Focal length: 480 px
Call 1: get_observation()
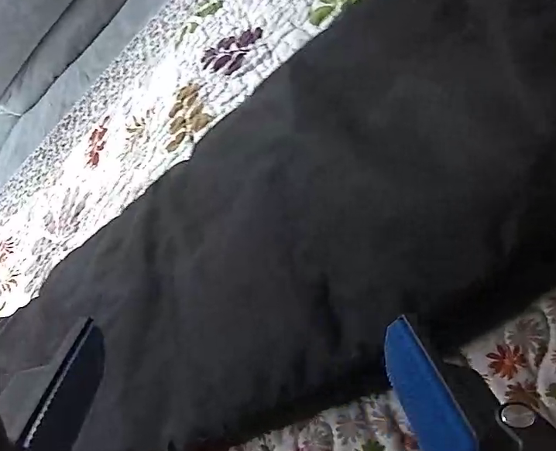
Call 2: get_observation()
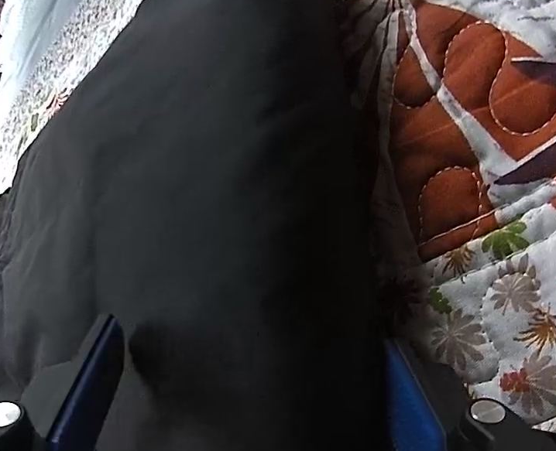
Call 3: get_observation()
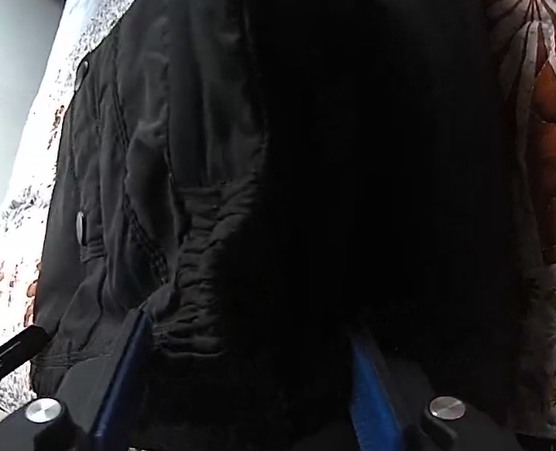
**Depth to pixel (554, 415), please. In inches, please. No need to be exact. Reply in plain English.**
It's roughly 5 inches from the lens.

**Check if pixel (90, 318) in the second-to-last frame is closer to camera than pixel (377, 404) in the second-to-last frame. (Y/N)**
N

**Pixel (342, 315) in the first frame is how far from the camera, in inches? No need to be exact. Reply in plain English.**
7 inches from the camera.

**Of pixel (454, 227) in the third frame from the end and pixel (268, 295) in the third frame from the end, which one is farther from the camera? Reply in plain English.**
Pixel (268, 295) in the third frame from the end sits farther back.

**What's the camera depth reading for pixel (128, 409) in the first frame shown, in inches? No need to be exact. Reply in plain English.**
Looks like 10 inches.

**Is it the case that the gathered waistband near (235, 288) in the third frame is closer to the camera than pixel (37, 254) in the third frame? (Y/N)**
Y

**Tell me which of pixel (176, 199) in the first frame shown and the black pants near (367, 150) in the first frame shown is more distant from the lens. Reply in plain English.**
Pixel (176, 199) in the first frame shown, I'd say.

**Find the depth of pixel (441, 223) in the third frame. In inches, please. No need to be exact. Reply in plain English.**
That's 5 inches.

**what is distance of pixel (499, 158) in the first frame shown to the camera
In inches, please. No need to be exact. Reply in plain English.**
It's roughly 6 inches from the lens.

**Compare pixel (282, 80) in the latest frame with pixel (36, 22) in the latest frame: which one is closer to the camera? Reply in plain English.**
Looks like pixel (282, 80) in the latest frame.

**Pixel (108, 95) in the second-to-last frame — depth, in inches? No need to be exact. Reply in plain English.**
Estimated at 7 inches.

